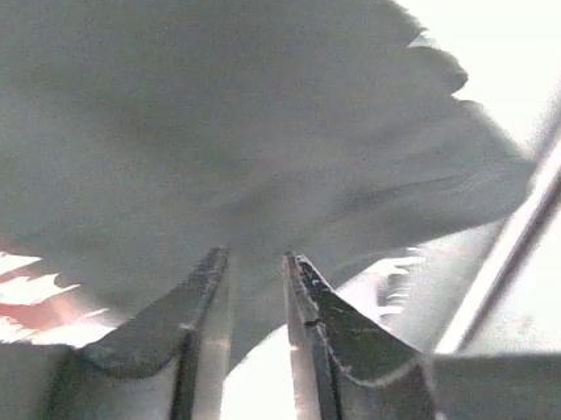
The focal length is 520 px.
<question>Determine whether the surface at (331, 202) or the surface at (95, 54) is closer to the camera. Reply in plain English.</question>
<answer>In the comparison between the surface at (331, 202) and the surface at (95, 54), the closer to the camera is the surface at (95, 54).</answer>
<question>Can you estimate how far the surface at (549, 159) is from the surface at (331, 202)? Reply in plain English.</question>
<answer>A straight line from the surface at (331, 202) to the surface at (549, 159) would be 83mm long.</answer>
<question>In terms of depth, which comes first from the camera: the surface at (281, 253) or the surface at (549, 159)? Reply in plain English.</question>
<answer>Between the surface at (281, 253) and the surface at (549, 159), the one more in the foreground is the surface at (549, 159).</answer>
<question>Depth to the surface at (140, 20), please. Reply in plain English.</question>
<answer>Measured from the camera, the surface at (140, 20) is 173mm away.</answer>
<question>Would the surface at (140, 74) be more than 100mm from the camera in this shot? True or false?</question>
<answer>True</answer>
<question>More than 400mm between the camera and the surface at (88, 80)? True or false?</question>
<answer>False</answer>
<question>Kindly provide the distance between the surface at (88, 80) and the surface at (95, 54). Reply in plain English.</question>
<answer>As the crow flies, the surface at (88, 80) to the surface at (95, 54) is 12mm.</answer>
